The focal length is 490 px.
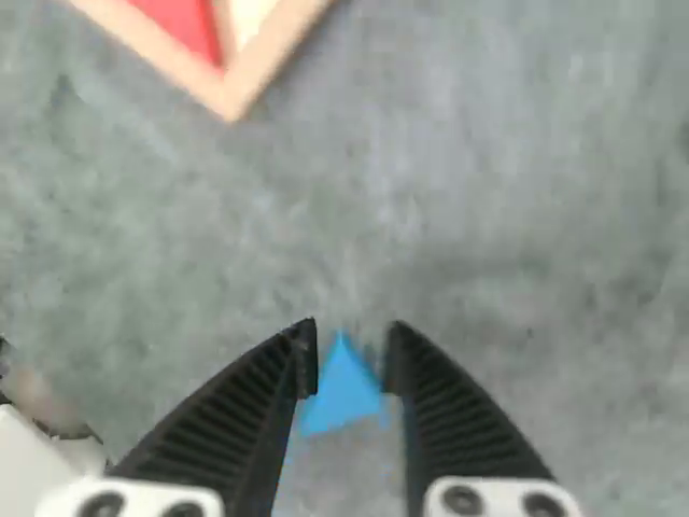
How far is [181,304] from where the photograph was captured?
0.173m

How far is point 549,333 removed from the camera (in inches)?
7.11

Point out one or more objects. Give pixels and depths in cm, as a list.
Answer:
- blue triangle (342, 388): 18.2 cm

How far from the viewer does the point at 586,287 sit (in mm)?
172

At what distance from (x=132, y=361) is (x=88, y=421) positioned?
3.8 centimetres

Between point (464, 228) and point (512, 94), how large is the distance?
4.4 cm

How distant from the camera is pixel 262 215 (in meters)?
0.159

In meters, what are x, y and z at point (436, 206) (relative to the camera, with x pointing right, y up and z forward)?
(0.032, 0.015, 0.159)

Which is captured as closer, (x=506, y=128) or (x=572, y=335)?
(x=506, y=128)

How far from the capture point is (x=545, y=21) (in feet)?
0.444

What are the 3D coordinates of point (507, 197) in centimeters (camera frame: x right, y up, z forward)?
(5.4, 1.8, 15.7)

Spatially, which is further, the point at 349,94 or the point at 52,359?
the point at 52,359

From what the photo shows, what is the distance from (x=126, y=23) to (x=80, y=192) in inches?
2.18

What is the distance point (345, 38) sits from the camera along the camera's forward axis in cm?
13.7

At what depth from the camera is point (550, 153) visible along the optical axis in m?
0.152

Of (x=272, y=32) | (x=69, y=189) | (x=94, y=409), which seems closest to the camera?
(x=272, y=32)

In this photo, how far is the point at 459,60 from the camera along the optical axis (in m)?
0.140

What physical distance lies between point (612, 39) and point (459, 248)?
2.91 inches
